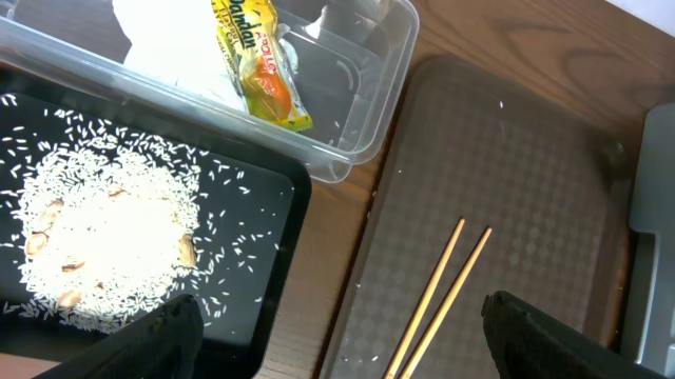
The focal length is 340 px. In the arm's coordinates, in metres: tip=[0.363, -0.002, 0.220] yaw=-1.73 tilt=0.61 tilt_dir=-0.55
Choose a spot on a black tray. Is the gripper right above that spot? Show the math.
Black tray: pixel (36, 338)
Spot straight below the gripper: (274, 250)
Error right in the picture ≈ -0.179 m
Error up in the picture ≈ -0.066 m
Picture right, in the arm's axes = (cos(yaw), sin(yaw)) = (cos(-1.73), sin(-1.73)) = (-0.159, -0.987)
Picture up, in the arm's axes = (-sin(yaw), cos(yaw)) = (0.987, -0.159)
Move = error right · picture right + error up · picture up = -0.179 · (-0.159, -0.987) + (-0.066) · (0.987, -0.159) = (-0.037, 0.187) m
Goal = tip + move = (0.363, -0.002) + (-0.037, 0.187) = (0.326, 0.185) m
Length of the move = √((-0.037)² + 0.187²) = 0.191 m
Lined up (within 0.02 m)? 0.191 ≥ 0.02, so no
